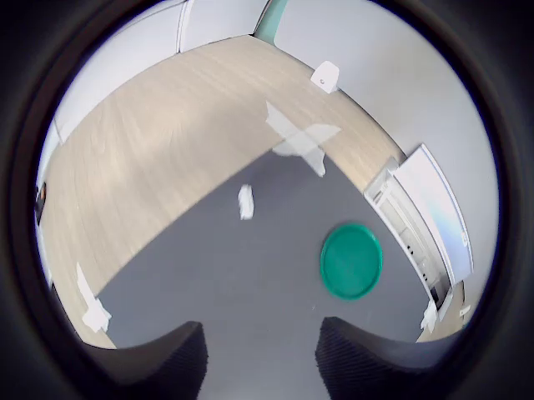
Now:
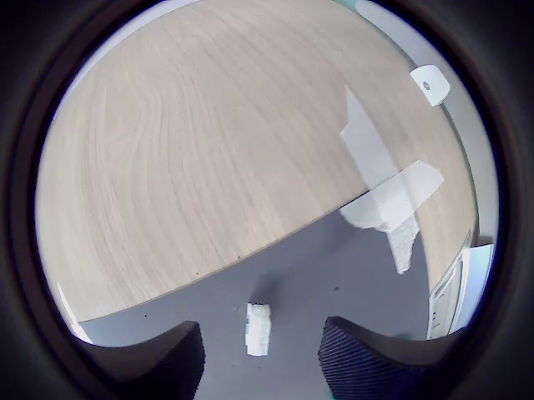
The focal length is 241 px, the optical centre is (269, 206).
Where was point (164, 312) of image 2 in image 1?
[191, 215]
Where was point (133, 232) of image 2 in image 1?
[172, 176]
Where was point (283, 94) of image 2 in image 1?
[236, 111]
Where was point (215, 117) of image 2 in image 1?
[208, 124]
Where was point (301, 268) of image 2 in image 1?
[260, 174]
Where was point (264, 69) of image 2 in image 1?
[225, 101]
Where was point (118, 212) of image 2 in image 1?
[162, 170]
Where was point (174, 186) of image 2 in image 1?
[194, 152]
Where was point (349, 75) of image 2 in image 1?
[267, 95]
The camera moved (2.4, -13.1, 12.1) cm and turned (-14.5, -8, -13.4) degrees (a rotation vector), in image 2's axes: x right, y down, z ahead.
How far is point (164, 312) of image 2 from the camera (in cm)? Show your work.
In image 1: (191, 215)
Lens distortion: too large to triangulate
Depth: about 11.4 cm
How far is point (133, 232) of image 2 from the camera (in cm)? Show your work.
In image 1: (172, 176)
Lens distortion: too large to triangulate
Depth: about 11.7 cm
